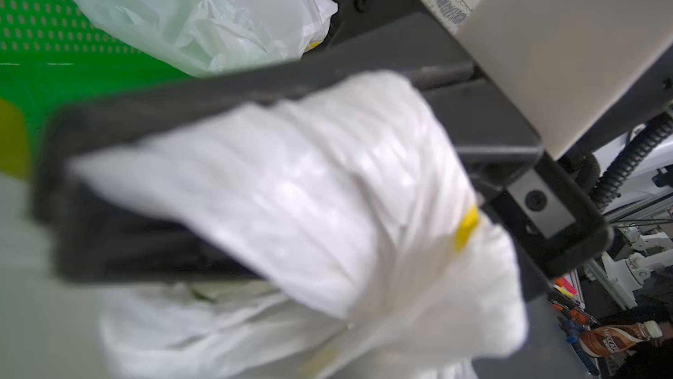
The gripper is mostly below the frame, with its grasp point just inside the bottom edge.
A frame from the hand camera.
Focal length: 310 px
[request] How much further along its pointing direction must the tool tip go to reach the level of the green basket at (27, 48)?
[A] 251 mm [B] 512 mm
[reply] [A]
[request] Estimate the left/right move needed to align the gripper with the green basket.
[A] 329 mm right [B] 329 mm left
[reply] [B]
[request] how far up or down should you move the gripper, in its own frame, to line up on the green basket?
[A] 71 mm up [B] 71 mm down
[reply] [A]
